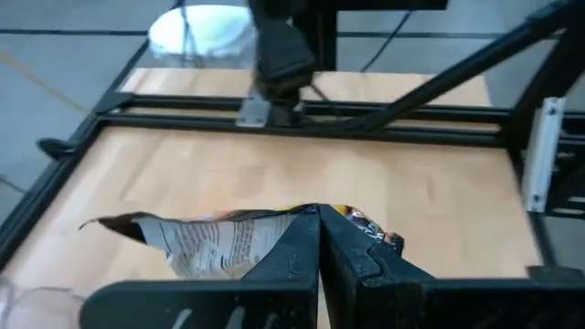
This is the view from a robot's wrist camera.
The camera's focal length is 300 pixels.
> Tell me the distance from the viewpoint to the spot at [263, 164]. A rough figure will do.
494 mm
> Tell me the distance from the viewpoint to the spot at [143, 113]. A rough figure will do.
590 mm
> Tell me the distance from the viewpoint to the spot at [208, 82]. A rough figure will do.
636 mm
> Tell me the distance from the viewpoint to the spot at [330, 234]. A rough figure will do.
81 mm
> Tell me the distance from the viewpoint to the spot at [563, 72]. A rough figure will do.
346 mm
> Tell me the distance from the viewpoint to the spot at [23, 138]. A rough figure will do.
1857 mm
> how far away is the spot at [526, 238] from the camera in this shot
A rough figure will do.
379 mm
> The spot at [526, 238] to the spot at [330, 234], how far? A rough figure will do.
421 mm
